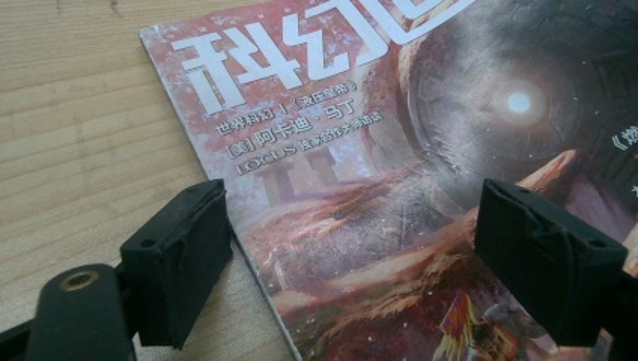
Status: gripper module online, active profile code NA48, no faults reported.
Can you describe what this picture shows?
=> A magazine with Chinese text and a science-fiction style cover lies on a pale wooden surface, with black gripper jaws at either side.
distance camera the pale glowing disc at (518, 103)
=> From the lens, the pale glowing disc at (518, 103) is about 12.9 centimeters away.
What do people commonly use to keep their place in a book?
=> A bookmark
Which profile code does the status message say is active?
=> The active profile code is NA48.
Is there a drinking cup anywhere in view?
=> No, there isn't.
In three-dimensional space, how far apart are the glossy red magazine cover at (422, 187) and the pale glowing disc at (518, 103)?
=> The glossy red magazine cover at (422, 187) and the pale glowing disc at (518, 103) sit about 6.3 centimeters from each other.
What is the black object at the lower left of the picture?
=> It is one of the gripper's jaws.
